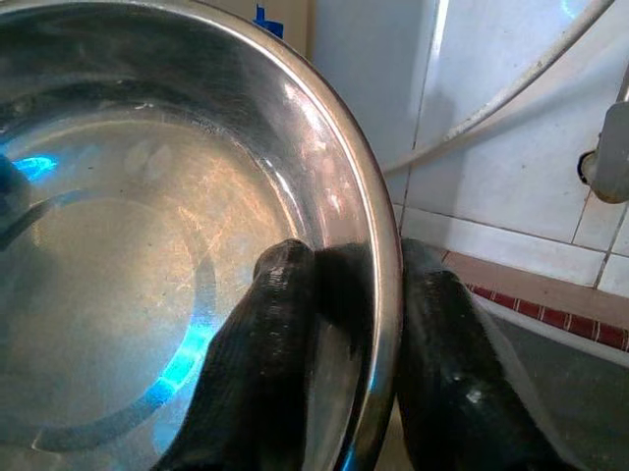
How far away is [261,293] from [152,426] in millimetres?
66

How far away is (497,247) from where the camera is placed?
0.40 metres

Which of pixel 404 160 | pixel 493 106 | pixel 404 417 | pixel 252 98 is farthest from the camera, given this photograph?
pixel 404 160

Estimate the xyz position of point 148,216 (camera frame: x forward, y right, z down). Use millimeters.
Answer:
(128, -54, -4)

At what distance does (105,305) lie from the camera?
0.12 metres

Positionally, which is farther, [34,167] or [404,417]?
[34,167]

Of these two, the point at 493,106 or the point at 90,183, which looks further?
the point at 493,106

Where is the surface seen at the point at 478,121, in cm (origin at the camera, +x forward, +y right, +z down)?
(34.4, 14.2, -9.6)

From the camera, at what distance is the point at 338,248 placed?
3.64 inches

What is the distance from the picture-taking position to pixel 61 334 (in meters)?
0.12

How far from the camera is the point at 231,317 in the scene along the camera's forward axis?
70 millimetres

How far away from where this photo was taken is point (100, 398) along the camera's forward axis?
11.3 centimetres

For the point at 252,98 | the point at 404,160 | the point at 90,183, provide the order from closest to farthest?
the point at 252,98 < the point at 90,183 < the point at 404,160

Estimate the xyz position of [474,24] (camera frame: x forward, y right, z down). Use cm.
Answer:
(35.2, 14.2, -18.5)

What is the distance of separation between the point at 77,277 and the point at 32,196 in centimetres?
3.3

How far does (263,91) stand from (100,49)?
5.7 cm

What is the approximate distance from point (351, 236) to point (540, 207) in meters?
0.35

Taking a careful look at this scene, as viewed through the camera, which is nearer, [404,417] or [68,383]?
[404,417]

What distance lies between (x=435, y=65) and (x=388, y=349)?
373mm

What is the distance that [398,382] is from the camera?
6.6 cm

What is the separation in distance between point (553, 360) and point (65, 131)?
35.4 cm

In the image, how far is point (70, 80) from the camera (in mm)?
126

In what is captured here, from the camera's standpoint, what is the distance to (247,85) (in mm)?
107
